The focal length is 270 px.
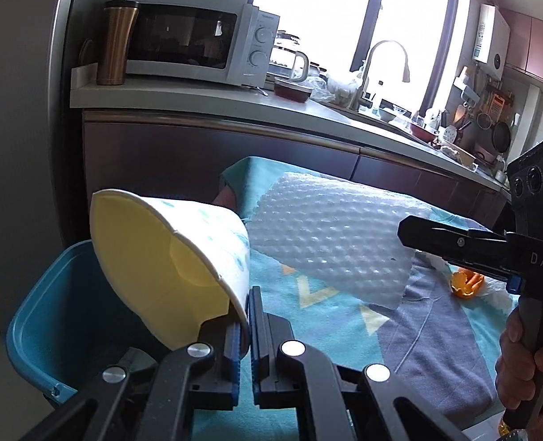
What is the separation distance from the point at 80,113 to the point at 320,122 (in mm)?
586

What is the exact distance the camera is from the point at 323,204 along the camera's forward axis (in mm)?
180

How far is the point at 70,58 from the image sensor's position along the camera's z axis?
0.375m

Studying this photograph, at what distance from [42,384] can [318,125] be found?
71.1 centimetres

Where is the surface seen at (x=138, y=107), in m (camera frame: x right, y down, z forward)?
(-0.267, -0.236, 0.482)

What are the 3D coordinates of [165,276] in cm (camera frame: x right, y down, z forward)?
(-5.3, 2.8, 12.8)

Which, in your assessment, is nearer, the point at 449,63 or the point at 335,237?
the point at 335,237

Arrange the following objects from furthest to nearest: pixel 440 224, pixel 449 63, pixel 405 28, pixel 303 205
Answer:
pixel 449 63, pixel 405 28, pixel 303 205, pixel 440 224

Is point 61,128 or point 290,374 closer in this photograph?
point 290,374

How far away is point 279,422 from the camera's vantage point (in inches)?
5.51

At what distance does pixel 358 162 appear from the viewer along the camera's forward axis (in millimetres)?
774

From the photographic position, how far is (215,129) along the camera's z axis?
1.882 ft

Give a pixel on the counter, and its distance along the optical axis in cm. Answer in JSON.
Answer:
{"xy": [197, 97], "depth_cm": 51.8}

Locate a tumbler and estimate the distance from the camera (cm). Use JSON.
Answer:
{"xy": [116, 42], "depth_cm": 42.3}

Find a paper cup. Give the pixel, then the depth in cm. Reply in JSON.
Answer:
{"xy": [170, 267], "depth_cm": 12.9}

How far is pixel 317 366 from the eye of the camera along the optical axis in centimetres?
7.2

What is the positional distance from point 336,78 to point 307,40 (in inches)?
11.03

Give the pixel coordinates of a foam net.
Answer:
[334,244]

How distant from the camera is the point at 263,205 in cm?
19.0

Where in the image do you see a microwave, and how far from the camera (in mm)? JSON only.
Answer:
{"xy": [197, 45], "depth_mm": 601}

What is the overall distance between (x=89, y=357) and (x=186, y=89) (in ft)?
1.840

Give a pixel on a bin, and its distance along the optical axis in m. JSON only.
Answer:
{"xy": [62, 319], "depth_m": 0.242}

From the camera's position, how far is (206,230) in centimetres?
10.9
